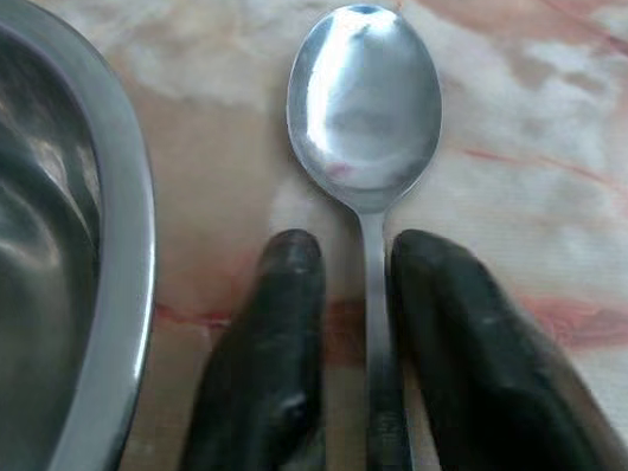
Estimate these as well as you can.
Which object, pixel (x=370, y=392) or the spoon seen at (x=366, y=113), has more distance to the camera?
the spoon seen at (x=366, y=113)
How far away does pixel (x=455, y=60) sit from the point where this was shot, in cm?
14.2 cm
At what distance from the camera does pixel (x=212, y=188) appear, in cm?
12.6 cm
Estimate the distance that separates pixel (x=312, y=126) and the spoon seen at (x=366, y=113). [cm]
1.7 cm
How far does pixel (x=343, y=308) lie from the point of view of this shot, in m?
0.104 m
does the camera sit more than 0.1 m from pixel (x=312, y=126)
yes
